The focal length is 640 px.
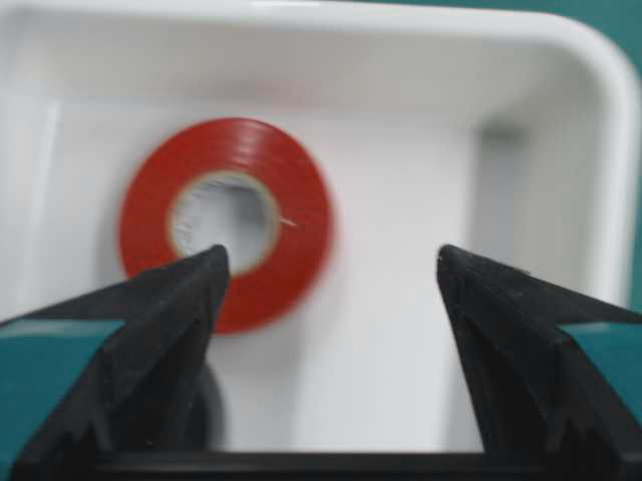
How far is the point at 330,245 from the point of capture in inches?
8.14

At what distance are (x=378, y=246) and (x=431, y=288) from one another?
0.024 meters

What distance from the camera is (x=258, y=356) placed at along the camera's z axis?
227mm

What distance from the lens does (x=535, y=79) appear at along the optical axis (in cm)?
20.1

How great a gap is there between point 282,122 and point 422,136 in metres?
0.051

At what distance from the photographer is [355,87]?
22.0 cm

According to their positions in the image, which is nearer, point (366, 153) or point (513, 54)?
point (513, 54)

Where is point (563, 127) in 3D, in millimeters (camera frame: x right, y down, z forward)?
(79, -34, 200)

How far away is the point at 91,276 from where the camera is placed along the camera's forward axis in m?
0.236

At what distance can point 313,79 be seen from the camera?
219mm

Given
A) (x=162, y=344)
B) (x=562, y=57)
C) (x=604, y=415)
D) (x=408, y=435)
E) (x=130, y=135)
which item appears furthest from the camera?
(x=130, y=135)

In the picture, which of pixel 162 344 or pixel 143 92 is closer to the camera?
pixel 162 344

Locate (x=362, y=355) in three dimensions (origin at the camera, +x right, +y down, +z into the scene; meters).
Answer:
(0.018, 0.042, 0.223)

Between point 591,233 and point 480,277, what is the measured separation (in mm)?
66

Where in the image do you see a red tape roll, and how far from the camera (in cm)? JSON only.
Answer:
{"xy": [226, 223], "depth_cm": 22.5}

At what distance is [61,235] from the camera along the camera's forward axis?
0.783ft

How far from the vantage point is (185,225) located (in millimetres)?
217

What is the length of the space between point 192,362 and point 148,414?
15mm
